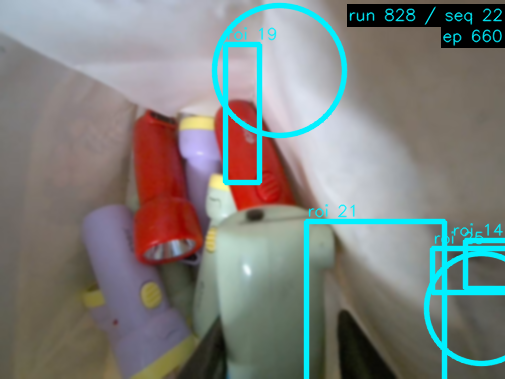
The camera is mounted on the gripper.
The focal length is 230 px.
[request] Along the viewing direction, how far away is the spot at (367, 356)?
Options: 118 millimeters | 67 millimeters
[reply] 67 millimeters
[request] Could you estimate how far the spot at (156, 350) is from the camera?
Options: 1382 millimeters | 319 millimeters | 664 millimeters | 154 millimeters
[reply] 154 millimeters
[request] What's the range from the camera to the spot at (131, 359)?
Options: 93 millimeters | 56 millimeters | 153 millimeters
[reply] 153 millimeters
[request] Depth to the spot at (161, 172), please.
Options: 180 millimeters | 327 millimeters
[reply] 180 millimeters
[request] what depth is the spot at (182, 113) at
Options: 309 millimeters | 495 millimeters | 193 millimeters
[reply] 193 millimeters
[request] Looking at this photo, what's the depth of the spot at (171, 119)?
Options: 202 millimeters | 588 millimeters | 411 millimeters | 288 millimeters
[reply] 202 millimeters
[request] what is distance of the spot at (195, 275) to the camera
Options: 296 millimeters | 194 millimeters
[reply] 194 millimeters
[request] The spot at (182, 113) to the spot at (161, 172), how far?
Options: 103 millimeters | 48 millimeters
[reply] 48 millimeters
